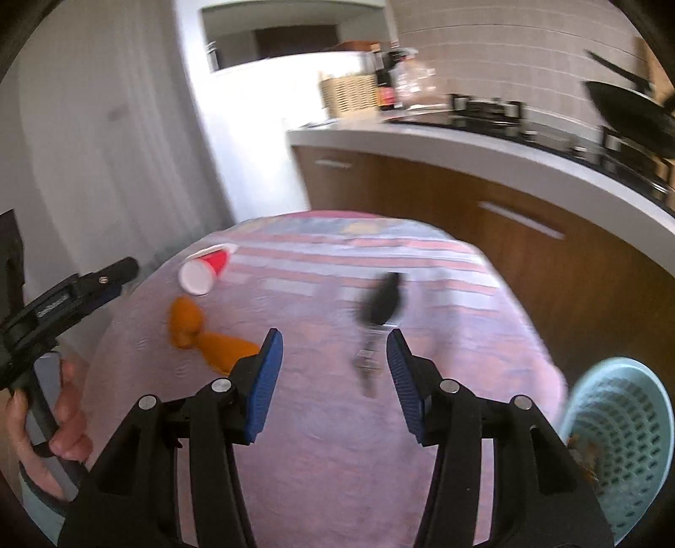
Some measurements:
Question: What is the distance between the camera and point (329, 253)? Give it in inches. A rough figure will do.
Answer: 14

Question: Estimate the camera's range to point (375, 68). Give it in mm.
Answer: 728

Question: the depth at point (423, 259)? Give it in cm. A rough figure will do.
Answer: 30

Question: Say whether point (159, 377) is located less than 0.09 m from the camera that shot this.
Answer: Nope

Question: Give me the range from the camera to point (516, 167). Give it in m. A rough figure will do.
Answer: 0.27

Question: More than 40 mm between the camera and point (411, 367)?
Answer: Yep

